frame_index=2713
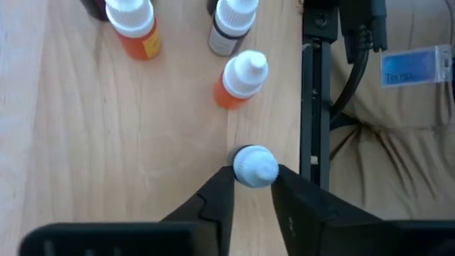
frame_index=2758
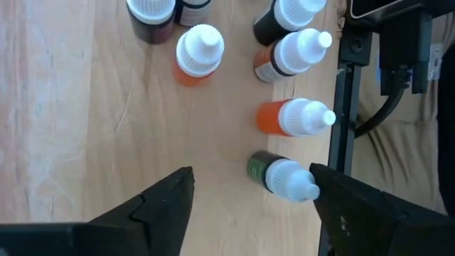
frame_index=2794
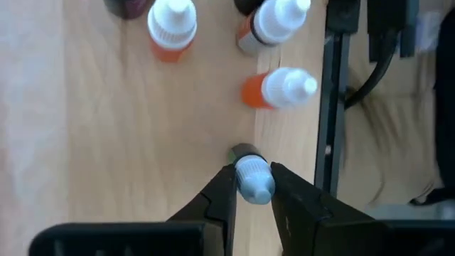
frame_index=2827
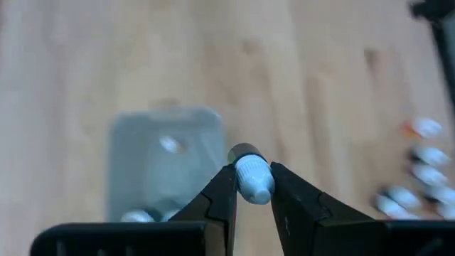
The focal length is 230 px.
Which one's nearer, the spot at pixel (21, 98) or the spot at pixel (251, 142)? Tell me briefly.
I'd say the spot at pixel (251, 142).
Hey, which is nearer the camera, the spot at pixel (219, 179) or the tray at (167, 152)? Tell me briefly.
Should be the spot at pixel (219, 179).
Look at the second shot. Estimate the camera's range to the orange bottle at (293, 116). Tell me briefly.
Around 10.1 centimetres.
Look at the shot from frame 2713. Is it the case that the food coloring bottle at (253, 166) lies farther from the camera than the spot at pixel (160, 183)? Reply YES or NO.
NO
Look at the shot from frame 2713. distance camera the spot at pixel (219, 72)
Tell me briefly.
The spot at pixel (219, 72) sits about 13.0 centimetres away.
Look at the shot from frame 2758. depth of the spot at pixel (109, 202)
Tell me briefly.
Depth: 11.3 centimetres.
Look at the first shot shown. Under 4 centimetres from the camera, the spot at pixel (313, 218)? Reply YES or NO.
NO
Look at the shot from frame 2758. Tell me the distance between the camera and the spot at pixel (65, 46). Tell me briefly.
Approximately 10.2 centimetres.
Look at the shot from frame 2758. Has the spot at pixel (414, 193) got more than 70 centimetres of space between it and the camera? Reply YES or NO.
NO
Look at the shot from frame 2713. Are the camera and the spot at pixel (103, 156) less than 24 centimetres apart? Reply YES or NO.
YES
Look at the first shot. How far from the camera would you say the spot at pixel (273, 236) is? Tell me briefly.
Depth: 13.2 centimetres.
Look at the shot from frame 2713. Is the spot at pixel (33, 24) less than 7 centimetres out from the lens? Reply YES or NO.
NO
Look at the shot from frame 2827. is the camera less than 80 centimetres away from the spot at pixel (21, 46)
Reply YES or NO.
YES
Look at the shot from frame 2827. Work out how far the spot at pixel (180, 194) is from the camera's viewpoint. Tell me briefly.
Estimated at 32.8 centimetres.
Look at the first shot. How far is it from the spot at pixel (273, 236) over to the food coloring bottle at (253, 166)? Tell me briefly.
Best guess: 6.6 centimetres.
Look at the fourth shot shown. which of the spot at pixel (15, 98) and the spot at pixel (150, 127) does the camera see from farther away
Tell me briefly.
The spot at pixel (15, 98) is further.
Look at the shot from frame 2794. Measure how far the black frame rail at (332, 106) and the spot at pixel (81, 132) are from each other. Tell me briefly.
14.6 centimetres
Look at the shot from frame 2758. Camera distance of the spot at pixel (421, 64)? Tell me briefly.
Its depth is about 11.5 centimetres.
